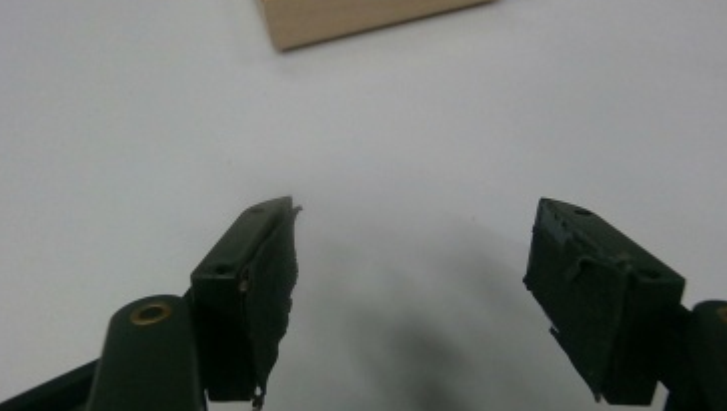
At what distance from the camera does the point at <569, 299> appear?
It's 83 millimeters away.
At what distance from the camera does the box near <377, 1> appear?
It's 199 millimeters away.
At what distance from the camera does the point at <7, 49> appear?
It's 218 millimeters away.
At what distance from the camera does the point at <177, 41> appear?
It's 217 millimeters away.
At what distance from the camera does the point at <627, 33> appear?
It's 209 millimeters away.
At what distance from the camera does the point at <511, 393> appear?
It's 120 millimeters away.
What is the direct line distance between the point at <243, 291> and the box near <377, 1>?
About 171 millimeters, straight-line.
What's the z-distance of the point at <501, 39> from the camera?
210 millimeters.
